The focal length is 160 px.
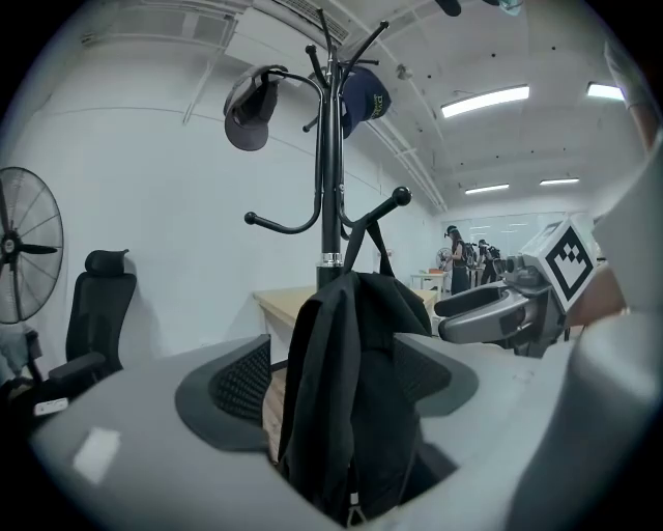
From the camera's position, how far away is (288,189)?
1.298 m

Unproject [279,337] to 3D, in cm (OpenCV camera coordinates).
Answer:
(-44.6, 63.2, 118.5)

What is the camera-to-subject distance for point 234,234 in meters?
1.005

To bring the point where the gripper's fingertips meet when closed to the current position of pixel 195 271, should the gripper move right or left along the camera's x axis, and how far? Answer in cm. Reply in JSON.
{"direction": "left", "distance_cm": 90.4}

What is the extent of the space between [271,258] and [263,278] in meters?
0.170

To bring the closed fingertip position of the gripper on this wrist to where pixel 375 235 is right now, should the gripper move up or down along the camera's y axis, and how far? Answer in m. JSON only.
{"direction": "up", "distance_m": 0.088}

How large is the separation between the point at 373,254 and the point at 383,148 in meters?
2.127

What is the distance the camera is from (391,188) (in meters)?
2.649

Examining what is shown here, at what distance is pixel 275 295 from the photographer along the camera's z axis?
1.039 metres

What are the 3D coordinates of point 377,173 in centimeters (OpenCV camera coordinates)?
(74.1, -145.9, 234.4)

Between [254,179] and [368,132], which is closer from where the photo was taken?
[254,179]

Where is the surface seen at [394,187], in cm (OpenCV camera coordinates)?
(118.8, -144.4, 275.2)

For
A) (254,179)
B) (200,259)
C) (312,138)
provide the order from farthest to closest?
(312,138) > (254,179) > (200,259)

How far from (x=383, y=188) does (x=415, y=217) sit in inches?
65.91

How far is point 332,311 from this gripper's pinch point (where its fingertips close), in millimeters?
30

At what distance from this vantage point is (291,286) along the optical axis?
1.328 metres

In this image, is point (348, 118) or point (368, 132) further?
point (368, 132)

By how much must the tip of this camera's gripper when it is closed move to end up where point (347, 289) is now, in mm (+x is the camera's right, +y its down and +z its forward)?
(7, -25, 46)

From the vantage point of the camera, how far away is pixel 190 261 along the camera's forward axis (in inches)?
31.45

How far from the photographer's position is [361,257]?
2.008 metres

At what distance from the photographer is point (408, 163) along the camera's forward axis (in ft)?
7.647

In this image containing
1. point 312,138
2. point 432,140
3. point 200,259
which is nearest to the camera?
point 200,259

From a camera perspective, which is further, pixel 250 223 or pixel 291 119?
pixel 291 119

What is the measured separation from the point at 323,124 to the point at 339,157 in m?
0.088

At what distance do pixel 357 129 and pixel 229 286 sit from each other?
272.0cm

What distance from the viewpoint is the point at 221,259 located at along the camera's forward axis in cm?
94.4

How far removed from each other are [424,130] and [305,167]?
3.006 m
